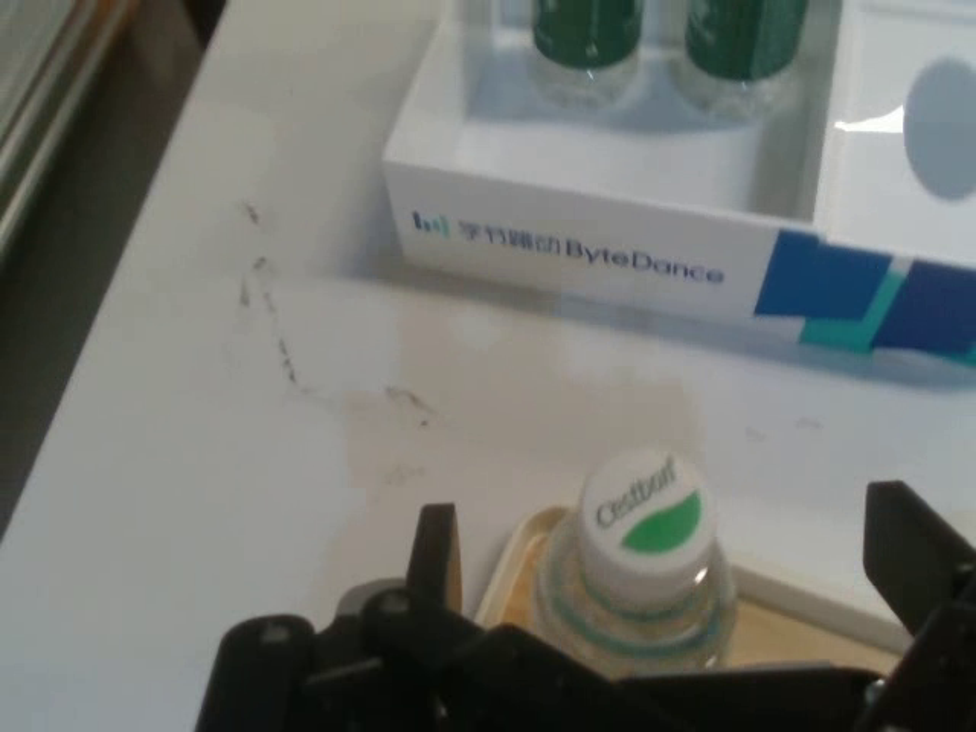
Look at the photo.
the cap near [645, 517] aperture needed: 3.2 centimetres
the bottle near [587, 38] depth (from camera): 49.2 centimetres
